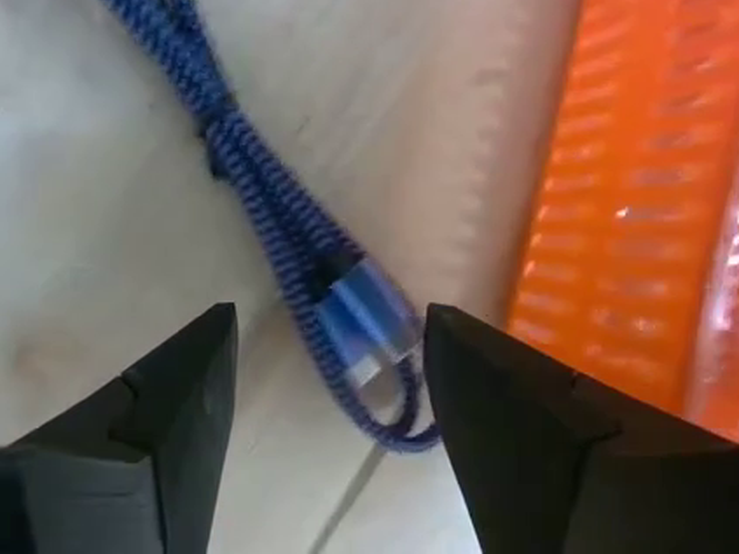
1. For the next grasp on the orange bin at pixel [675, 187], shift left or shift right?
Right.
